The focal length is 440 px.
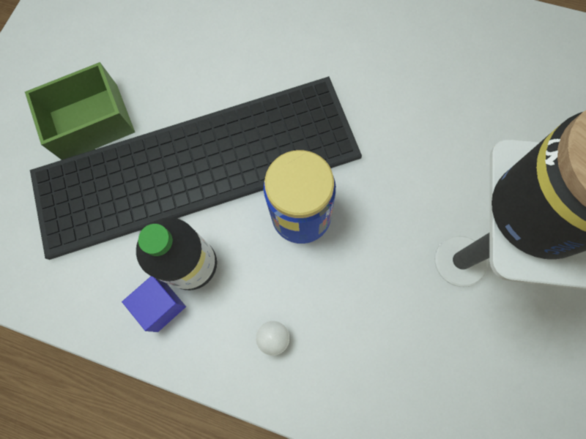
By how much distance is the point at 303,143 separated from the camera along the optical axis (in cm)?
58.7

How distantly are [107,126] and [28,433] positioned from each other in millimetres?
956

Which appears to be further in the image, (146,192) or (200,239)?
(146,192)

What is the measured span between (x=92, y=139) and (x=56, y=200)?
0.312ft

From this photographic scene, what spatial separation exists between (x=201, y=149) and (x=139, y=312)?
0.740 feet

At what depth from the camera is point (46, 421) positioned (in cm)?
112.0

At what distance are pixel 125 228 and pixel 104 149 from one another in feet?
0.394

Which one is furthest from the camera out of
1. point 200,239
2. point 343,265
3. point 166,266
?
point 343,265

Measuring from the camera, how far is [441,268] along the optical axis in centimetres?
54.3

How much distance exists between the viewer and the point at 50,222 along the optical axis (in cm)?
56.9

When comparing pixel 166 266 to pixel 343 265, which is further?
pixel 343 265

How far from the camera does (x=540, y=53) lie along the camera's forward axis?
63.0cm

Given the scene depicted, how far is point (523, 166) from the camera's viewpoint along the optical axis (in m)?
0.292

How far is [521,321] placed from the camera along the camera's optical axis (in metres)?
0.530

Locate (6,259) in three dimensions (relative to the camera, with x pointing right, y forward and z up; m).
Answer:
(-0.378, 0.575, -0.053)

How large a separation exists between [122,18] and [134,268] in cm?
39.4

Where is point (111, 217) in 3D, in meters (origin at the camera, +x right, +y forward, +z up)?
(-0.236, 0.567, 0.002)

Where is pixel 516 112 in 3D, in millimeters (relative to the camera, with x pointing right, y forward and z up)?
(310, 606, 149)

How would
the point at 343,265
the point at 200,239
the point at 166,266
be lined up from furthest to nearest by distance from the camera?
the point at 343,265
the point at 200,239
the point at 166,266

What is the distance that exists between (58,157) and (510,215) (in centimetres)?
56.2

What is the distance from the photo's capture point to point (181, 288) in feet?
1.784

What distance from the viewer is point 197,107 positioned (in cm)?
62.7

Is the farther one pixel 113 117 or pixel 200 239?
pixel 113 117
